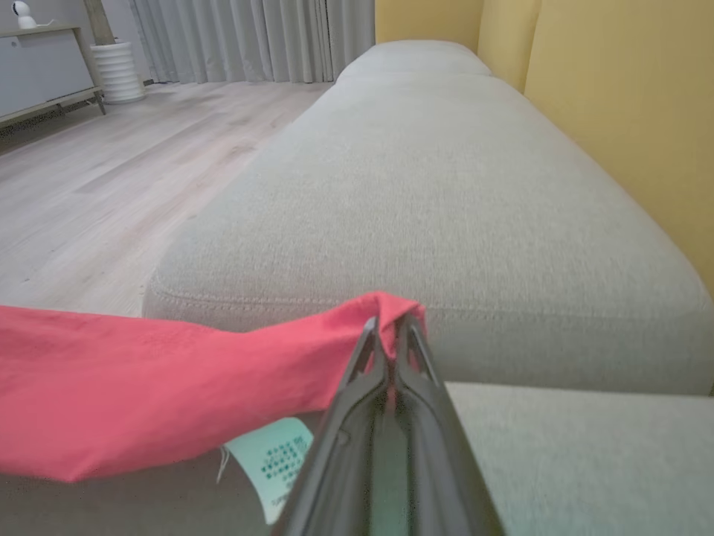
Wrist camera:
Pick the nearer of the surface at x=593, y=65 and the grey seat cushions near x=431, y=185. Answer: grey seat cushions near x=431, y=185
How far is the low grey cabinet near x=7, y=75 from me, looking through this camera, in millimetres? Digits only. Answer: 1901
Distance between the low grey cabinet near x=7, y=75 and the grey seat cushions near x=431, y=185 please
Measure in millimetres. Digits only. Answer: 2479
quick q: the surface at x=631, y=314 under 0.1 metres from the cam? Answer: No.
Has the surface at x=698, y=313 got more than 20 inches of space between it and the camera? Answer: No.
